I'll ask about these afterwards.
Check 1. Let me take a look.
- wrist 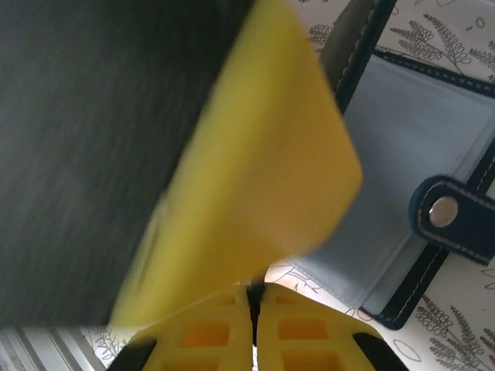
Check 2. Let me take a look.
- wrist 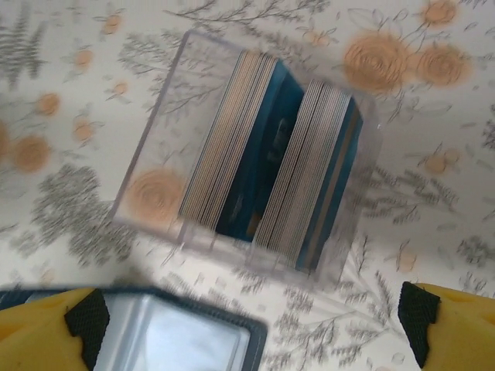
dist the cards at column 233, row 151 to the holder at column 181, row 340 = 5.0 inches
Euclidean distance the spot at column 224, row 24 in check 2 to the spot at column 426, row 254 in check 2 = 8.1 inches
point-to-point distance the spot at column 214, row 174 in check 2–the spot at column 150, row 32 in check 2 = 6.1 inches
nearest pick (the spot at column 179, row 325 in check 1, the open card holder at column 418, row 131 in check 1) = the spot at column 179, row 325 in check 1
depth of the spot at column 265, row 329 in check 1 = 2.5 inches
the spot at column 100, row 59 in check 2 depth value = 8.9 inches
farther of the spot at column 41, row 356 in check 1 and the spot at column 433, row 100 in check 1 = the spot at column 41, row 356 in check 1
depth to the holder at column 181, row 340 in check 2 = 7.3 inches
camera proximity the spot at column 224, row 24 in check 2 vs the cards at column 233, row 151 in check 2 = the cards at column 233, row 151 in check 2
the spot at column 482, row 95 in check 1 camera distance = 4.7 inches
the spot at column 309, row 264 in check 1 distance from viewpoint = 5.7 inches
